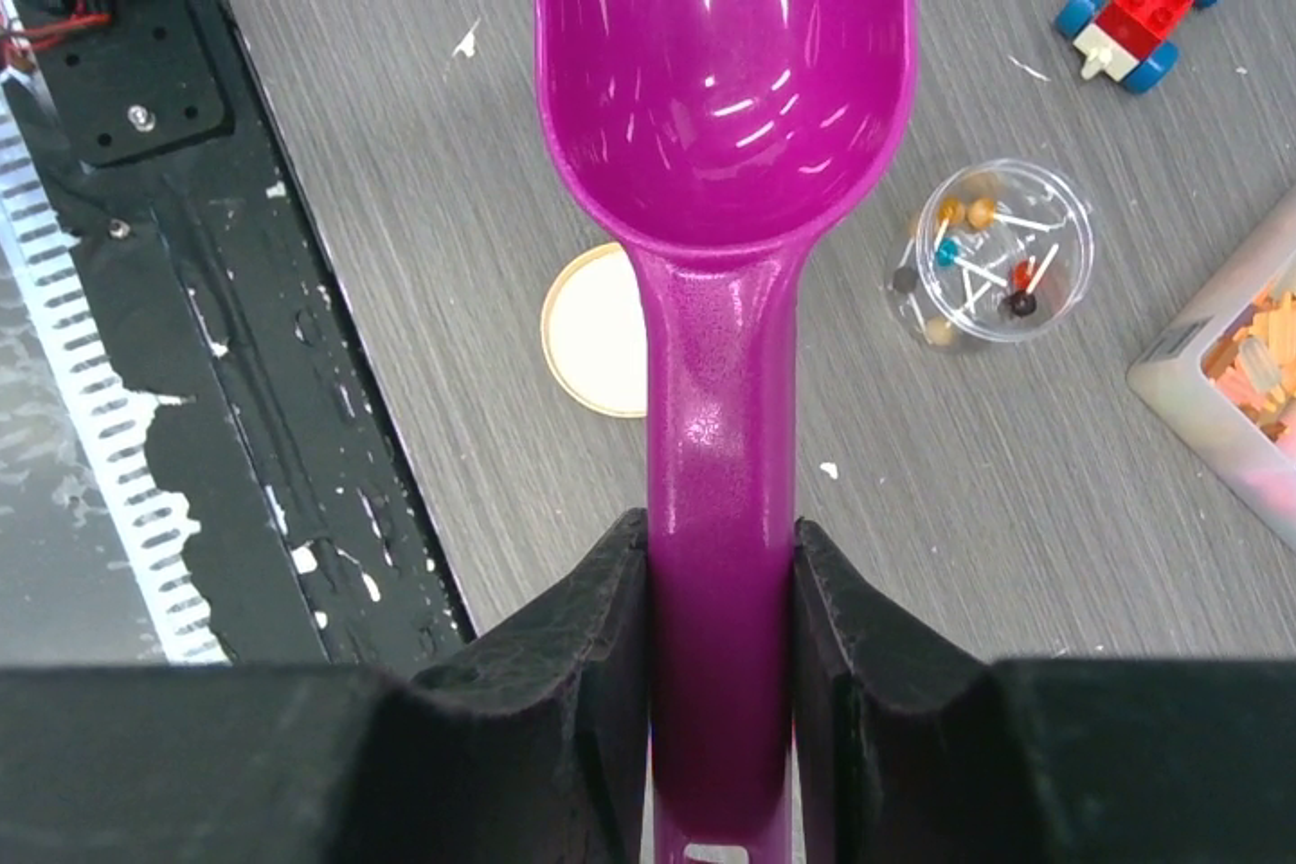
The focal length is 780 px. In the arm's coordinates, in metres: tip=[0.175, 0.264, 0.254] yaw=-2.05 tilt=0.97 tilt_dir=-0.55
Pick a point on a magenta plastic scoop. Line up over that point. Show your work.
Magenta plastic scoop: pixel (724, 103)
Spot straight below the gripper: (723, 536)
Offset right in the image ≈ -0.004 m
Offset up in the image ≈ 0.068 m
Image right, in the arm's axes = (cos(yaw), sin(yaw)) = (cos(-2.05), sin(-2.05)) = (-0.461, -0.887)
Image up, in the arm's axes = (-sin(yaw), cos(yaw)) = (0.887, -0.461)
Move = offset right × image right + offset up × image up = -0.004 × (-0.461, -0.887) + 0.068 × (0.887, -0.461) = (0.062, -0.028) m
Goal = tip + move = (0.175, 0.264) + (0.062, -0.028) = (0.237, 0.236) m
Distance to move = √(0.062² + (-0.028)²) = 0.068 m
Lined up already (within 0.02 m)? 0.068 ≥ 0.02, so no
